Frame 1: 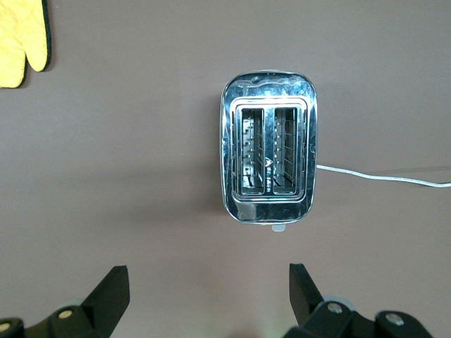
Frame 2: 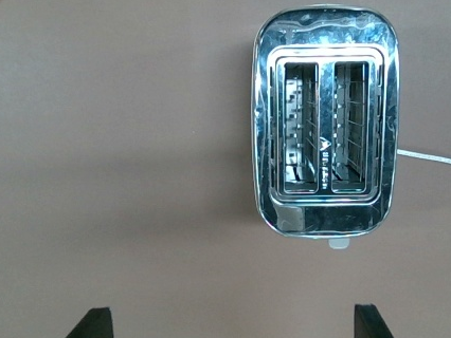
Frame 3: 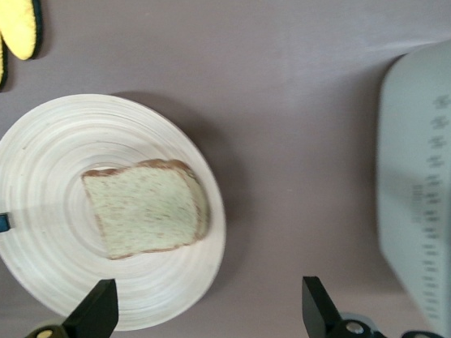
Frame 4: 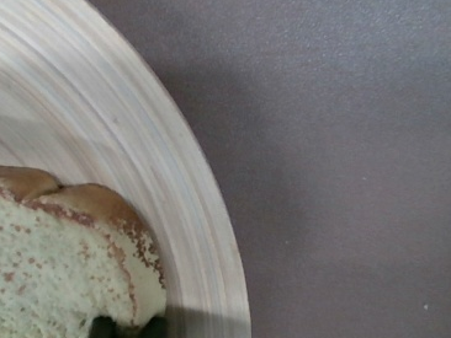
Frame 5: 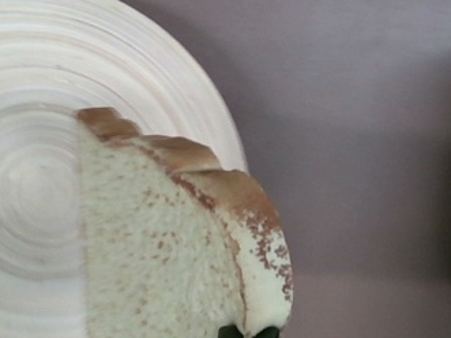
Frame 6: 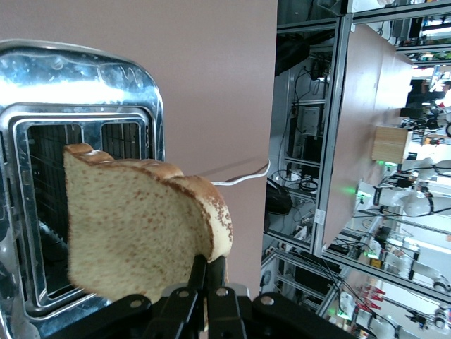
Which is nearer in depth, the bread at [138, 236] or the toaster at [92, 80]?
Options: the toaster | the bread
the bread
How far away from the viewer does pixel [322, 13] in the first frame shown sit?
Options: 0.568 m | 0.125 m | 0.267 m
0.568 m
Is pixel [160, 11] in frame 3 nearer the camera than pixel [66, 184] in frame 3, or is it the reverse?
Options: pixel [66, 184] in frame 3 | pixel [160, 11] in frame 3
pixel [160, 11] in frame 3
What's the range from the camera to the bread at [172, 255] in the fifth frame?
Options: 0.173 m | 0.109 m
0.173 m
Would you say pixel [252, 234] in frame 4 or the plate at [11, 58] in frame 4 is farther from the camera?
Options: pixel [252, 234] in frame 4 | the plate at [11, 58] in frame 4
pixel [252, 234] in frame 4
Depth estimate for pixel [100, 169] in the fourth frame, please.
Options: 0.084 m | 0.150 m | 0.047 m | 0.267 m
0.150 m
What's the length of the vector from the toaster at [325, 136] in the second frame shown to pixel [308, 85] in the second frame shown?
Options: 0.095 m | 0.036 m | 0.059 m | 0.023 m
0.095 m
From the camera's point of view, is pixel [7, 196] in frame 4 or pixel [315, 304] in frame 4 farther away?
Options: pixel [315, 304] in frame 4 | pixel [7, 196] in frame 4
pixel [315, 304] in frame 4
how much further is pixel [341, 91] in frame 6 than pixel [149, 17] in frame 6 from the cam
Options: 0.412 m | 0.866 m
0.866 m
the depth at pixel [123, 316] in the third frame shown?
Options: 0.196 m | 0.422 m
0.422 m
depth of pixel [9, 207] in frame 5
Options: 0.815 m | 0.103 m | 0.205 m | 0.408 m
0.408 m
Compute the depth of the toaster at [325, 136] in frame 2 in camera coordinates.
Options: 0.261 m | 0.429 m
0.429 m
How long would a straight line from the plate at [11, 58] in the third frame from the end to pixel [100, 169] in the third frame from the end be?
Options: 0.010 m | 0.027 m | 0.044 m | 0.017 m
0.044 m
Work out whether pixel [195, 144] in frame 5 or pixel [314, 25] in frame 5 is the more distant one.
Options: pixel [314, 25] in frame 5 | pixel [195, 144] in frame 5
pixel [314, 25] in frame 5
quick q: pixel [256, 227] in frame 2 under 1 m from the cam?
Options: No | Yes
Yes
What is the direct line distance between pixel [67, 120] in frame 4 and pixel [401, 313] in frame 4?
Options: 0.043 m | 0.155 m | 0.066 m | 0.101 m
0.155 m
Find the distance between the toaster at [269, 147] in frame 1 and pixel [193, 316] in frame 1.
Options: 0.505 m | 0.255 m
0.505 m
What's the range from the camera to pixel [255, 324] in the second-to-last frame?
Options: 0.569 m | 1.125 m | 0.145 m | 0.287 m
0.145 m
